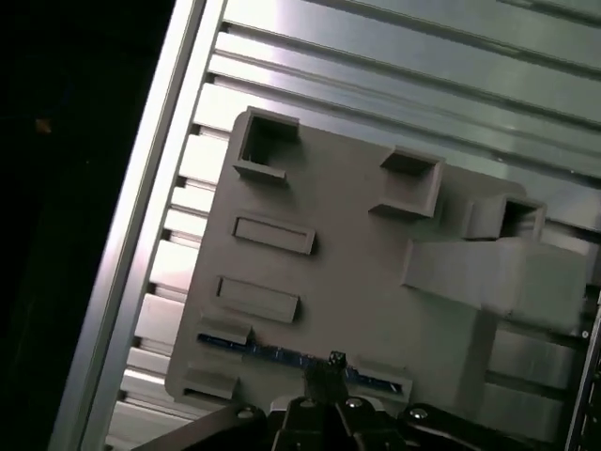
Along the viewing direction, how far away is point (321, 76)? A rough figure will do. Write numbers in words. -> Twenty-seven centimetres.
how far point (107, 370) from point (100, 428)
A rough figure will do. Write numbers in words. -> Four centimetres.
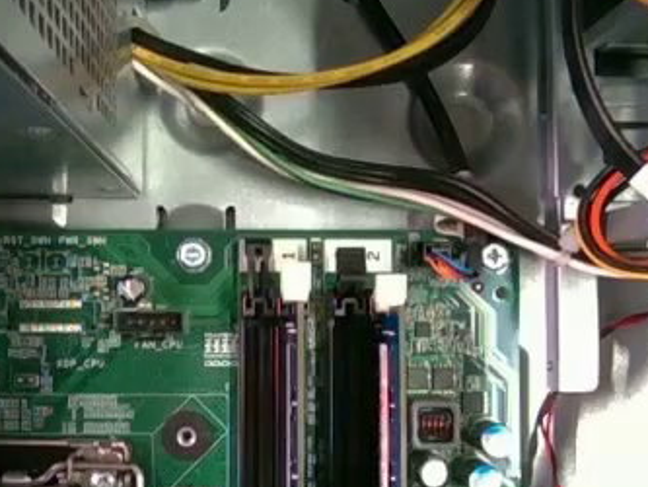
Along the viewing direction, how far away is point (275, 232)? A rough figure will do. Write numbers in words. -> Nineteen centimetres.
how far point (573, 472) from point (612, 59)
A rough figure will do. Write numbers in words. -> Eleven centimetres.
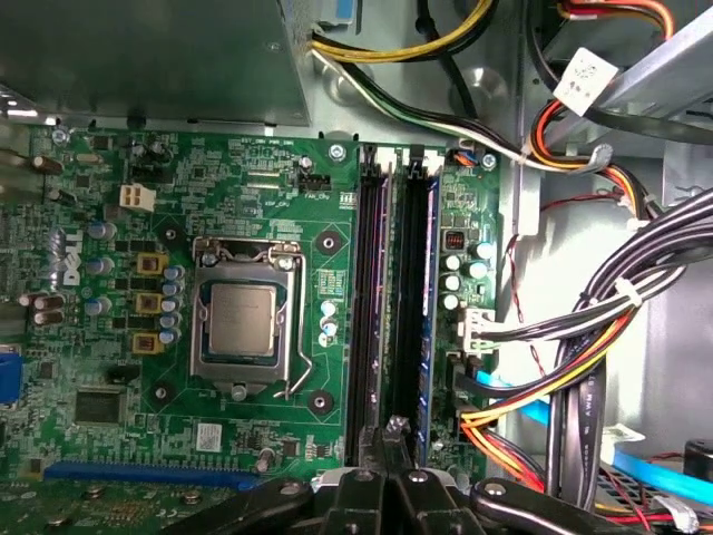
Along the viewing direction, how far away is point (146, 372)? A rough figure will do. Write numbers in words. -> Twenty-one centimetres.
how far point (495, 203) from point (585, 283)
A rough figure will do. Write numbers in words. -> Seven centimetres.
